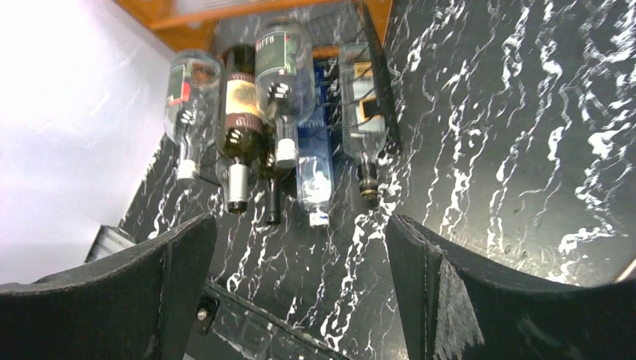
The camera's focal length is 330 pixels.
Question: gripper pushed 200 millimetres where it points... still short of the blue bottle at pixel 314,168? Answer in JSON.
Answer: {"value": true}

